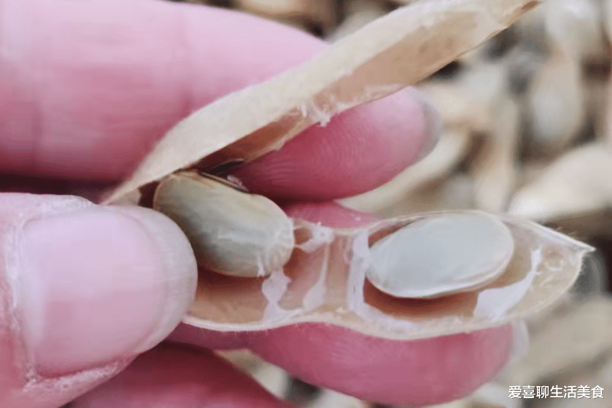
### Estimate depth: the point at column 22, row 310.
Maybe 6.2 cm.

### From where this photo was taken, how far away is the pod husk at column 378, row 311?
The depth is 7.4 cm.

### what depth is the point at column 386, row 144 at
Looks like 8.8 cm.

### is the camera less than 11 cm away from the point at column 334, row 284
yes

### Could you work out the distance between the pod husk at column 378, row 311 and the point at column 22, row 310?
2.7 cm

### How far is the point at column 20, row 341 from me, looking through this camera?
Approximately 6.2 cm.

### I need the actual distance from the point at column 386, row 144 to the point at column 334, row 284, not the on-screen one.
Just about 1.7 cm.

